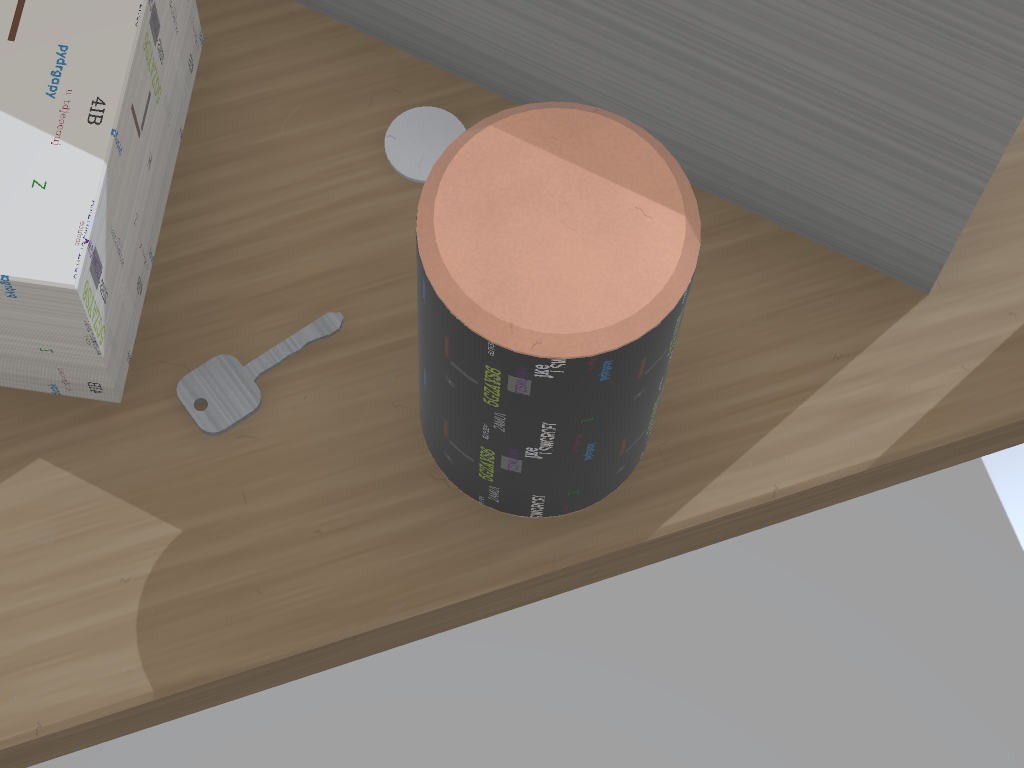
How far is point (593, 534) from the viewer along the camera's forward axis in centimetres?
57.0

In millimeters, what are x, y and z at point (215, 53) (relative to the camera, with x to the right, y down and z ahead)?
(-90, -101, 624)

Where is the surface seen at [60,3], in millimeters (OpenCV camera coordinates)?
(-119, -100, 538)

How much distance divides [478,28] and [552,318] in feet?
0.53

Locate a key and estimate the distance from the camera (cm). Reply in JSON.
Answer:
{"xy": [238, 381], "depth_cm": 58.0}

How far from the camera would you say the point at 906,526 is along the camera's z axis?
1.32 meters

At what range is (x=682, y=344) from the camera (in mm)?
593

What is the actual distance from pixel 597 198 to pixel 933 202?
128 millimetres

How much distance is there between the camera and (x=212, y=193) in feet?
1.99

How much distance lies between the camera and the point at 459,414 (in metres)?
0.52

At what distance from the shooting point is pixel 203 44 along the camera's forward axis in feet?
2.05

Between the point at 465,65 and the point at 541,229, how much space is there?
0.16m

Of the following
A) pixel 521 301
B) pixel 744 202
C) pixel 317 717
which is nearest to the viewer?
pixel 521 301

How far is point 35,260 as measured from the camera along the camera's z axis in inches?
20.08

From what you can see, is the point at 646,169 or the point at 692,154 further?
the point at 692,154

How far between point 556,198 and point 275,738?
84.0cm

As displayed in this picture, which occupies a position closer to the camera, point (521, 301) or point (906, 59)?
point (521, 301)

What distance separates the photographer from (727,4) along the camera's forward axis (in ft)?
1.72
